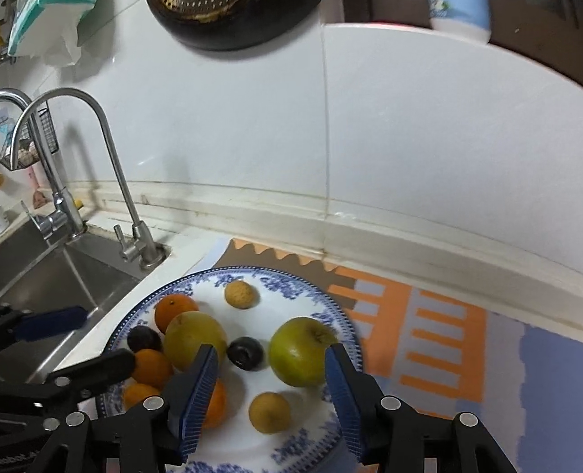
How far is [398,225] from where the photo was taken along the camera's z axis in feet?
0.894

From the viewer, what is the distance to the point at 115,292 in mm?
302

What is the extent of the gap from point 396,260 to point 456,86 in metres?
0.186

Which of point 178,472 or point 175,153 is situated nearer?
point 178,472

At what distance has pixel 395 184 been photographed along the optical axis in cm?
25.6

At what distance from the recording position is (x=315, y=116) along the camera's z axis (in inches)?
9.96

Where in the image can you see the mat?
[560, 371]

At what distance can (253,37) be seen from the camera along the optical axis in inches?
8.41

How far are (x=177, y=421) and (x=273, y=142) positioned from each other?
275 mm

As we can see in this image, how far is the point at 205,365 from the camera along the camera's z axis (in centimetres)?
9.1

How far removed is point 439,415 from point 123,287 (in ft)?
1.219

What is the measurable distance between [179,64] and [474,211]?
36.0 cm

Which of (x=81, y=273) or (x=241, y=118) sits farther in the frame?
(x=81, y=273)

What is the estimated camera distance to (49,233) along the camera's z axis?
381 mm

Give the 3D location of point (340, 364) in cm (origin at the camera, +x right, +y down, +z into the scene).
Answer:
(1.8, 4.6, 9.2)

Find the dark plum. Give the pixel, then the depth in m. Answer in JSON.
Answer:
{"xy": [245, 352], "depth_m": 0.185}

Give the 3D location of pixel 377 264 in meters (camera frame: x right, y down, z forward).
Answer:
(0.094, 0.029, 0.290)

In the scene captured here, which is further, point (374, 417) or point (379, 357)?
point (379, 357)

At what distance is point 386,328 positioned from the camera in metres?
0.222
